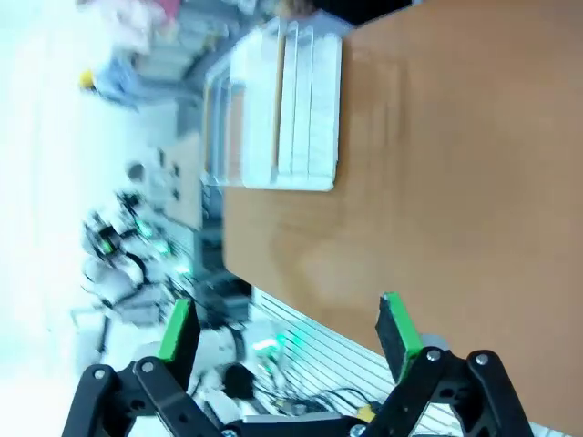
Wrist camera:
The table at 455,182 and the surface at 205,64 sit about 15.5 feet from each other.
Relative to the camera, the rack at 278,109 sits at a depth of 1.8 feet.
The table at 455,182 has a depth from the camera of 1.4 feet.
